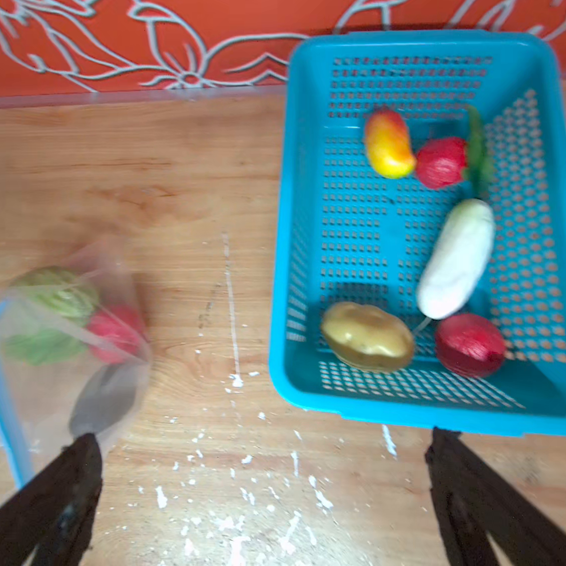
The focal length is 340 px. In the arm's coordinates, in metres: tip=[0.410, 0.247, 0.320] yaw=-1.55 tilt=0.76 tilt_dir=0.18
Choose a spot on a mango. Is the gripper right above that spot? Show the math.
Mango: at (386, 143)
Spot straight below the gripper: (296, 387)
Error right in the picture ≈ 0.109 m
Error up in the picture ≈ 0.248 m
Picture right, in the arm's axes = (cos(yaw), sin(yaw)) = (cos(-1.55), sin(-1.55)) = (0.021, -1.000)
Picture up, in the arm's axes = (-sin(yaw), cos(yaw)) = (1.000, 0.021)
Move = error right × picture right + error up × picture up = 0.109 × (0.021, -1.000) + 0.248 × (1.000, 0.021) = (0.250, -0.104) m
Goal = tip + move = (0.410, 0.247) + (0.250, -0.104) = (0.660, 0.143) m
Distance to move = √(0.250² + (-0.104)²) = 0.271 m
Lined up (within 0.02 m)? 0.271 ≥ 0.02, so no
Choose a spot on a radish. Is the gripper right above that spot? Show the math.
Radish: at (457, 257)
Spot straight below the gripper: (296, 387)
Error right in the picture ≈ 0.168 m
Error up in the picture ≈ 0.117 m
Picture right, in the arm's axes = (cos(yaw), sin(yaw)) = (cos(-1.55), sin(-1.55)) = (0.021, -1.000)
Picture up, in the arm's axes = (-sin(yaw), cos(yaw)) = (1.000, 0.021)
Move = error right × picture right + error up × picture up = 0.168 × (0.021, -1.000) + 0.117 × (1.000, 0.021) = (0.121, -0.166) m
Goal = tip + move = (0.410, 0.247) + (0.121, -0.166) = (0.531, 0.081) m
Distance to move = √(0.121² + (-0.166)²) = 0.205 m
Lined up (within 0.02 m)? 0.205 ≥ 0.02, so no
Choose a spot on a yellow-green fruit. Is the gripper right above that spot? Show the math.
Yellow-green fruit: at (366, 335)
Spot straight below the gripper: (296, 387)
Error right in the picture ≈ 0.068 m
Error up in the picture ≈ 0.043 m
Picture right, in the arm's axes = (cos(yaw), sin(yaw)) = (cos(-1.55), sin(-1.55)) = (0.021, -1.000)
Picture up, in the arm's axes = (-sin(yaw), cos(yaw)) = (1.000, 0.021)
Move = error right × picture right + error up × picture up = 0.068 × (0.021, -1.000) + 0.043 × (1.000, 0.021) = (0.044, -0.067) m
Goal = tip + move = (0.410, 0.247) + (0.044, -0.067) = (0.454, 0.180) m
Distance to move = √(0.044² + (-0.067)²) = 0.080 m
Lined up (within 0.02 m)? 0.080 ≥ 0.02, so no
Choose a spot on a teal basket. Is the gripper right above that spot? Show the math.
Teal basket: at (441, 415)
Spot straight below the gripper: (296, 387)
Error right in the picture ≈ 0.117 m
Error up in the picture ≈ -0.019 m
Picture right, in the arm's axes = (cos(yaw), sin(yaw)) = (cos(-1.55), sin(-1.55)) = (0.021, -1.000)
Picture up, in the arm's axes = (-sin(yaw), cos(yaw)) = (1.000, 0.021)
Move = error right × picture right + error up × picture up = 0.117 × (0.021, -1.000) + (-0.019) × (1.000, 0.021) = (-0.017, -0.117) m
Goal = tip + move = (0.410, 0.247) + (-0.017, -0.117) = (0.393, 0.130) m
Distance to move = √((-0.017)² + (-0.117)²) = 0.118 m
Lined up (within 0.02 m)? 0.118 ≥ 0.02, so no
